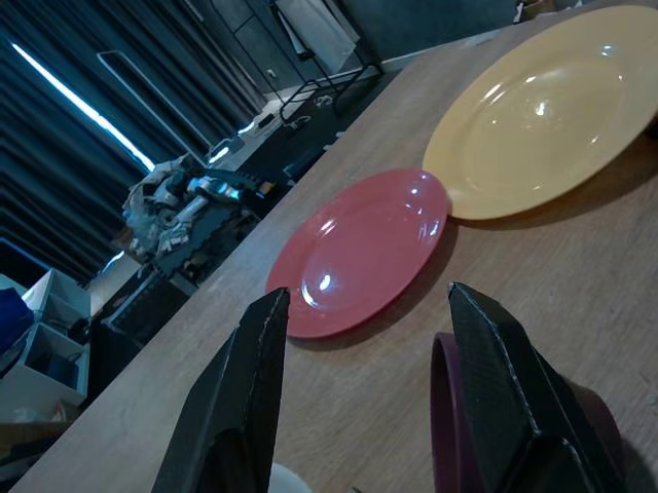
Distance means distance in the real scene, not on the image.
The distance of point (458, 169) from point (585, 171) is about 5 inches.
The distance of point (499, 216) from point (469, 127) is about 6 inches.
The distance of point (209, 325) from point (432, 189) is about 12 inches.
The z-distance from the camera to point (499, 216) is 12 inches.
